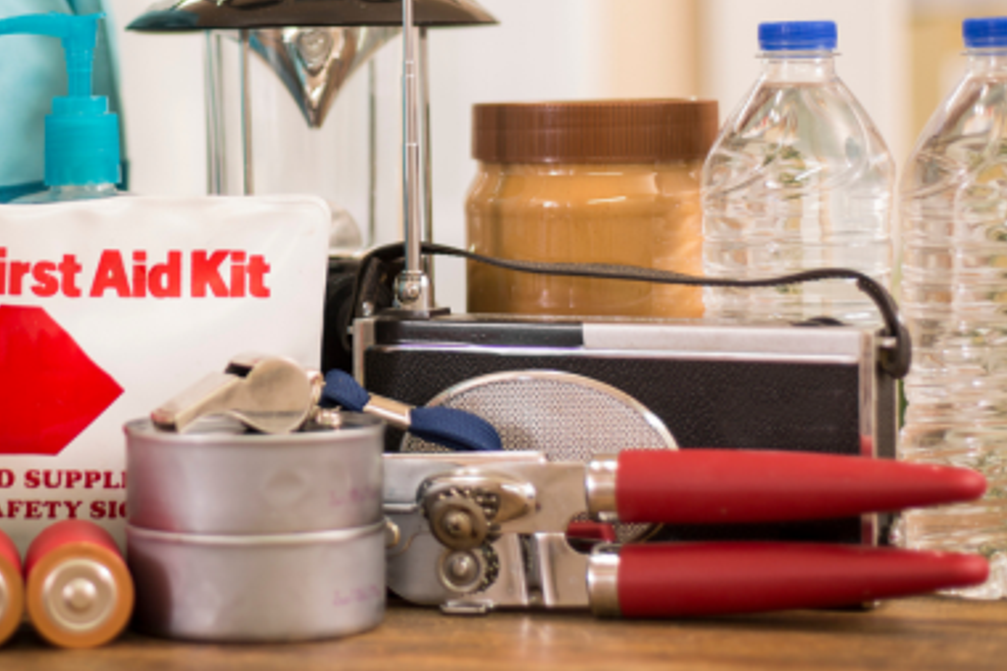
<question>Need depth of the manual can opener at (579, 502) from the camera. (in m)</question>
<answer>Around 0.708 meters.</answer>
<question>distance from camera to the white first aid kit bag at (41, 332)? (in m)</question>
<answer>Approximately 0.760 meters.</answer>
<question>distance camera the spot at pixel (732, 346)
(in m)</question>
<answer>It's about 0.731 meters away.</answer>
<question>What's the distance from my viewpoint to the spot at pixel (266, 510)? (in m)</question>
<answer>Estimated at 0.673 meters.</answer>
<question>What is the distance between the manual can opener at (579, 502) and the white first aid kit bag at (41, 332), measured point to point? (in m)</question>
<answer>It comes to 0.196 meters.</answer>
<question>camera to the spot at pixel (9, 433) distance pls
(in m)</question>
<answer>About 0.754 meters from the camera.</answer>
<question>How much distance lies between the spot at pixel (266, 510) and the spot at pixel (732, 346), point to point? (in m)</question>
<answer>Somewhere around 0.177 meters.</answer>
